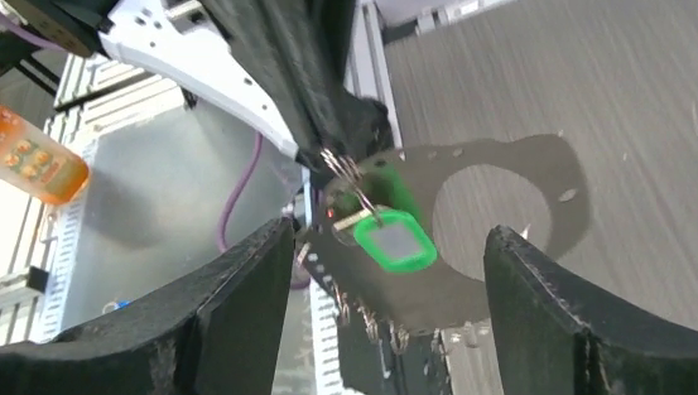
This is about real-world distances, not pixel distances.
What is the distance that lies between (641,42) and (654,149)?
0.463 ft

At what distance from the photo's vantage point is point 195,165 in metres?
0.753

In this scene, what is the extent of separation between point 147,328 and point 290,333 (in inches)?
20.00

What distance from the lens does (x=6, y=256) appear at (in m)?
0.816

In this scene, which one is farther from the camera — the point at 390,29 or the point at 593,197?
the point at 390,29

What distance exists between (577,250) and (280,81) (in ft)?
1.362

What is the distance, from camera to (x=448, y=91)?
642 millimetres

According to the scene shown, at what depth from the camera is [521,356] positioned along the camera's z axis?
0.104m

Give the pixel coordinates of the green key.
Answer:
(393, 241)

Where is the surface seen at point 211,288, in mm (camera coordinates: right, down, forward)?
(-24, 16, 99)

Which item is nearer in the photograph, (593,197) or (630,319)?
(630,319)

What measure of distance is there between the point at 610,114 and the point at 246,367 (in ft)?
1.754

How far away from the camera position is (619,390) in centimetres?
5.9

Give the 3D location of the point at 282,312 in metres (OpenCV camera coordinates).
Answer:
(-0.016, 0.029, 0.141)

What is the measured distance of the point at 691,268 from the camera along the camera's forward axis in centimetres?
44.4

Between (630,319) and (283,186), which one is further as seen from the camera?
(283,186)

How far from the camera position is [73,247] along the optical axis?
0.766m

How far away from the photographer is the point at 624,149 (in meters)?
0.517
